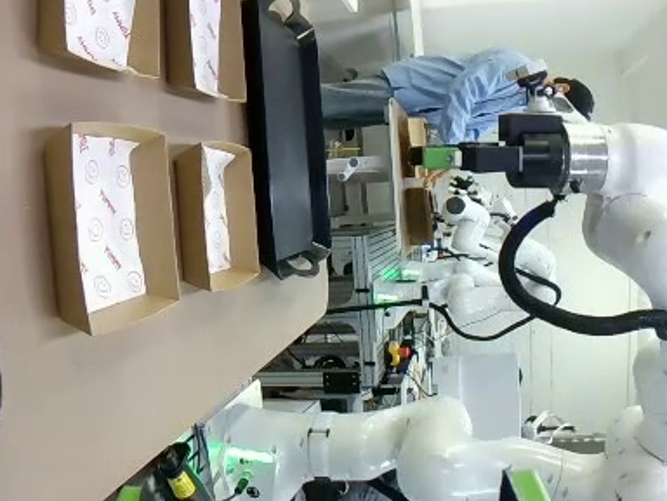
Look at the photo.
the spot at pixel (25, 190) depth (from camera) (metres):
0.38
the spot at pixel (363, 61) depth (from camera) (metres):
4.08
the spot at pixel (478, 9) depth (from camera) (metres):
3.98
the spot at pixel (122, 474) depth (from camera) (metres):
0.46
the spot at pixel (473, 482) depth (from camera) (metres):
0.87
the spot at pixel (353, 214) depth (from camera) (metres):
3.29
